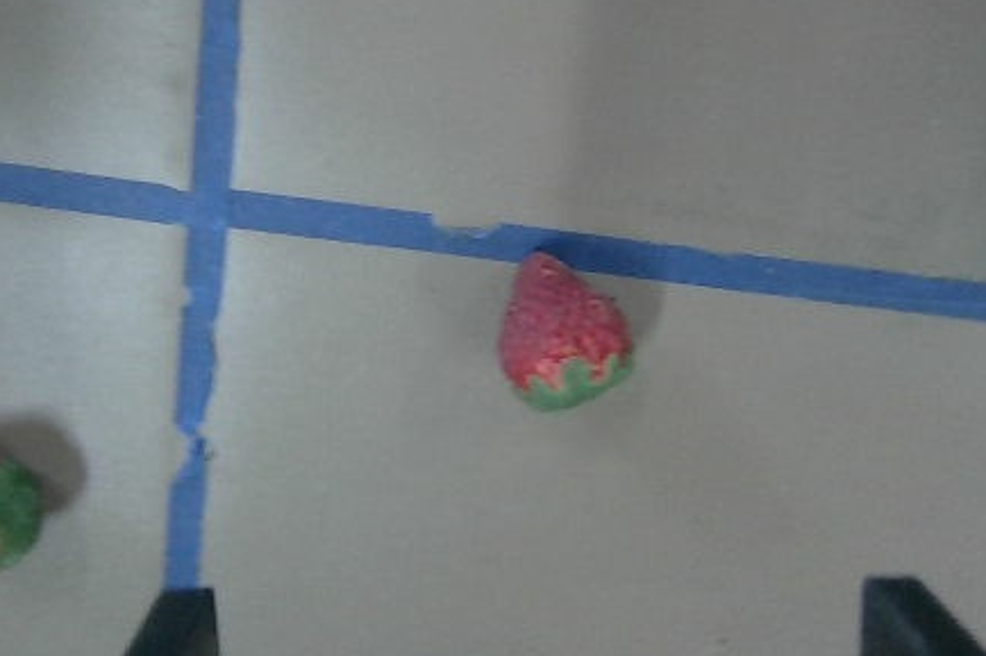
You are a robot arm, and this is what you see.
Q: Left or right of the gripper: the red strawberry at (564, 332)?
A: right
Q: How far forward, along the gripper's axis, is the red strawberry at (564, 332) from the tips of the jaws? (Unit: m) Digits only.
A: 0.077
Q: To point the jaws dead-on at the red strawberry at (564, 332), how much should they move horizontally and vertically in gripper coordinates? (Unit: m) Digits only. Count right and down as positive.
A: (0.012, -0.027)
